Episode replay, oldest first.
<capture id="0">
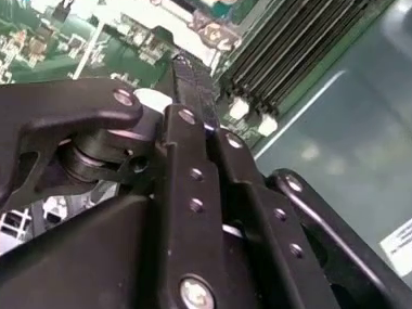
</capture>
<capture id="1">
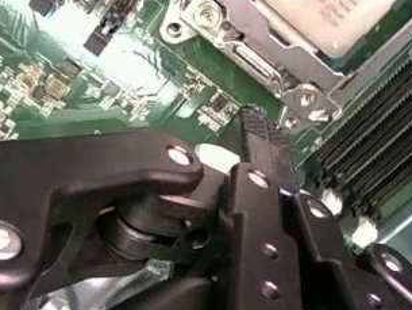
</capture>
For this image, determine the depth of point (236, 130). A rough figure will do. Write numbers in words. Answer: One hundred fifty-four millimetres
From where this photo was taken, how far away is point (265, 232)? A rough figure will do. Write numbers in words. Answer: Ninety-nine millimetres
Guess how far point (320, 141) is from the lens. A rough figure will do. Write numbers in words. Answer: Two hundred ten millimetres
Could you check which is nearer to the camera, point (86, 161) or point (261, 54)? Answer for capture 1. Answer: Point (86, 161)
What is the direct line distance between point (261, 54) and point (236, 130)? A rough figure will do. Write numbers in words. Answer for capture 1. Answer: Forty-six millimetres
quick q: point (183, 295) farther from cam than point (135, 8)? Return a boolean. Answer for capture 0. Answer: False
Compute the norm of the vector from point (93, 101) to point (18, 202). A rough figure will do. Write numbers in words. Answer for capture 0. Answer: Thirty millimetres
